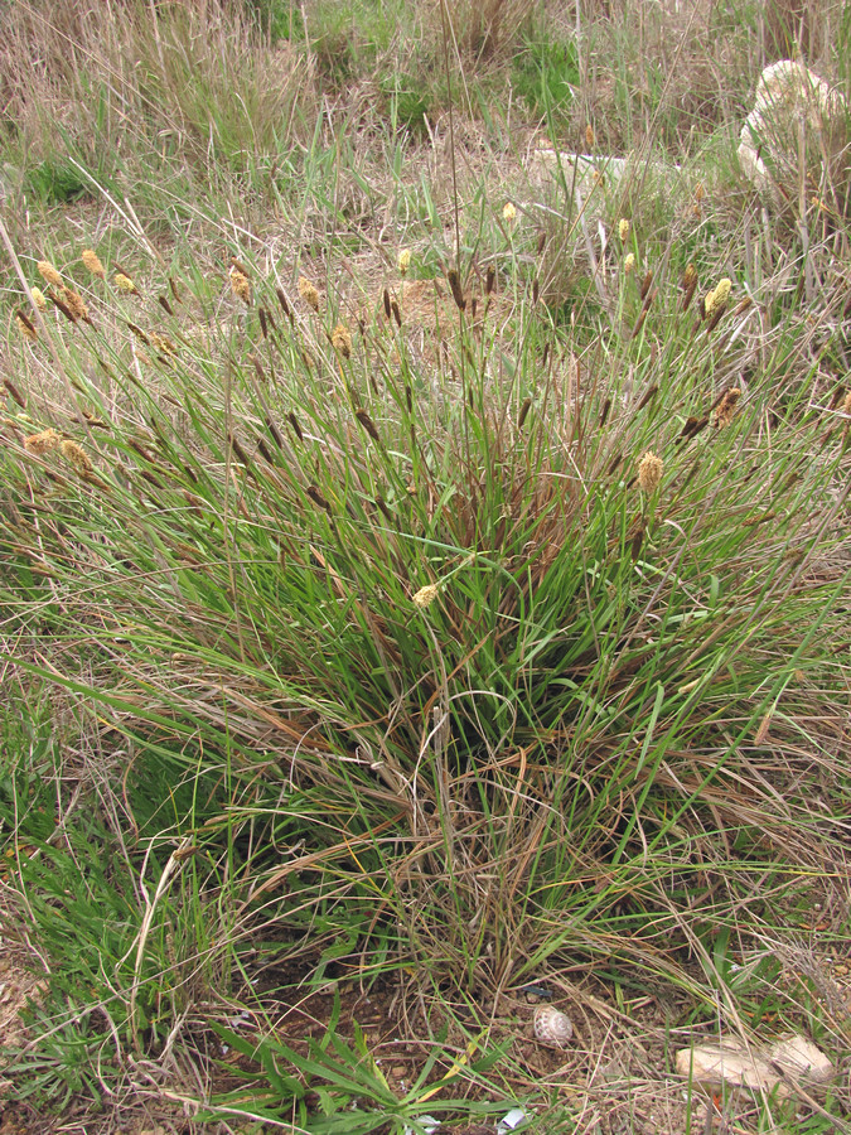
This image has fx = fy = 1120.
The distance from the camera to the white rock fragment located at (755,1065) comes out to 78 centimetres.
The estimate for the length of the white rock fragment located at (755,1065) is 11 centimetres.
